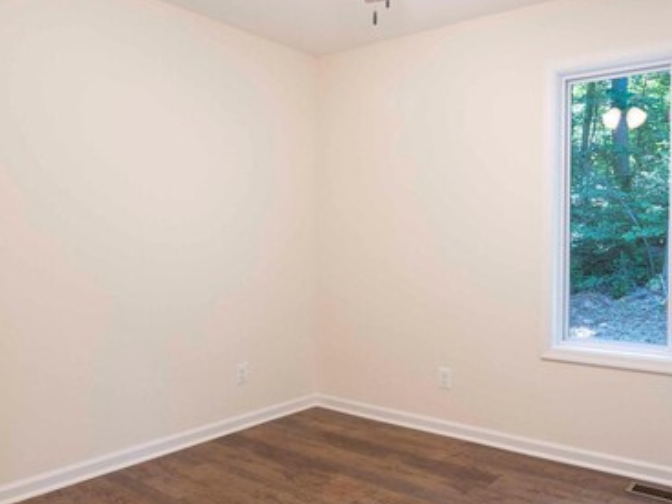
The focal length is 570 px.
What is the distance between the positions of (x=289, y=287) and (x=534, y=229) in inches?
69.3

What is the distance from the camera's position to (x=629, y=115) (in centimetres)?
287

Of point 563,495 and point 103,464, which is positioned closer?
point 563,495

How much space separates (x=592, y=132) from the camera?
118 inches

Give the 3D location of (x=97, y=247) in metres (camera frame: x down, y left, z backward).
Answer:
(-0.02, 1.18, -3.09)

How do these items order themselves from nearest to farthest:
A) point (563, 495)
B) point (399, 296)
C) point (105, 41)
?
point (563, 495) < point (105, 41) < point (399, 296)

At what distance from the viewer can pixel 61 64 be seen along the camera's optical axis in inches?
116

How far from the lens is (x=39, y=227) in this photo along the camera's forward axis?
2890 mm

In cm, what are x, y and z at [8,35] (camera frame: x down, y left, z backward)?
(-97, 144, -278)

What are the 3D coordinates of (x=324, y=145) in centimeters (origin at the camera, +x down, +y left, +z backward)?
(-77, 6, -415)

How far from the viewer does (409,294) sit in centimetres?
366

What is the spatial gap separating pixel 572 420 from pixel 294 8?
2.75 m

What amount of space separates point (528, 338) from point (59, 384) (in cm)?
242

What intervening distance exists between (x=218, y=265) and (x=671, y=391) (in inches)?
103

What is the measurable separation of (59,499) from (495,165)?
109 inches

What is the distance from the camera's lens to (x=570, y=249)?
3.08 meters

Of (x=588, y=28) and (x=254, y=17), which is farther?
(x=254, y=17)

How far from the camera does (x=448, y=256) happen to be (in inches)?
136

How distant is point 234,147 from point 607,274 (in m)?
2.35

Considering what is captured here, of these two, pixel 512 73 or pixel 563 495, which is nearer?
pixel 563 495

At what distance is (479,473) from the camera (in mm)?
2860

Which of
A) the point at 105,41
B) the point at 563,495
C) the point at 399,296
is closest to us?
the point at 563,495

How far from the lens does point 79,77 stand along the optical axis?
300cm
